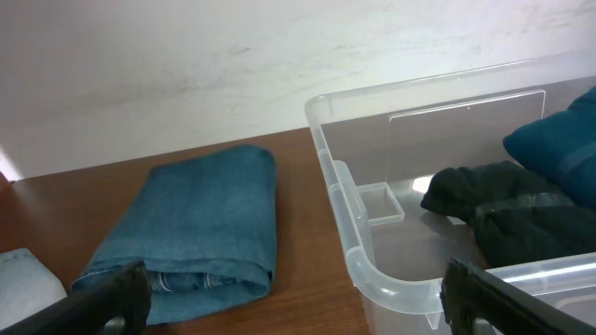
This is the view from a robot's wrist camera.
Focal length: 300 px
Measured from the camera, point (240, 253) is 0.284 meters away.
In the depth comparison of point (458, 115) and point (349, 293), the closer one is point (349, 293).
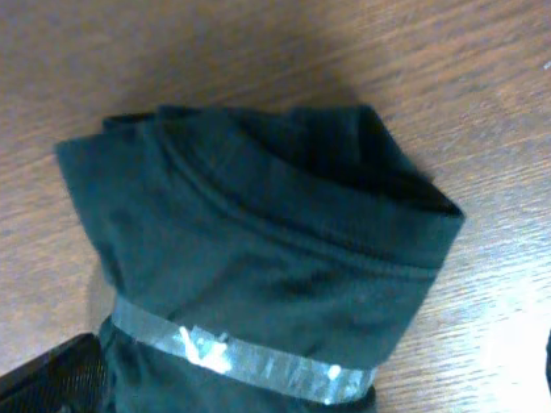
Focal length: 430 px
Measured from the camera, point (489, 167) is 0.152 meters away.
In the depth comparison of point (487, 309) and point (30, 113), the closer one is point (487, 309).
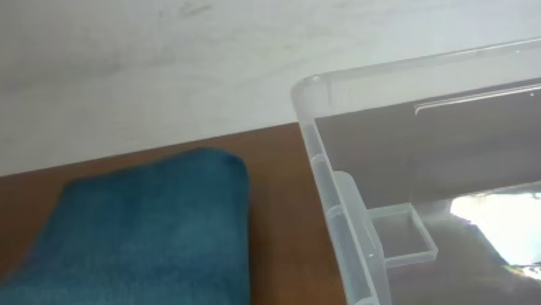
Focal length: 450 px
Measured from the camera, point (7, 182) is 0.623 meters away.
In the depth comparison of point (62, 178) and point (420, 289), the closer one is point (420, 289).
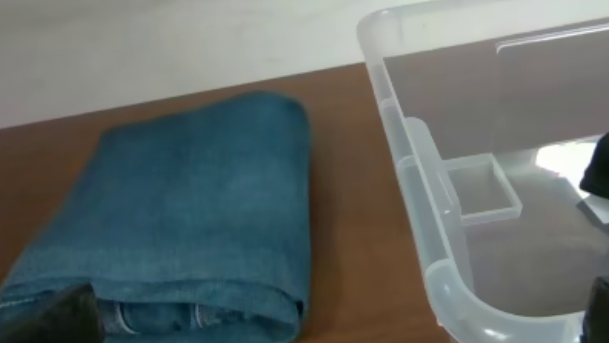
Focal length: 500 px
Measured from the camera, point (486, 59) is 0.353 meters away.
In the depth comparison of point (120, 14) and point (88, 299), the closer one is point (88, 299).
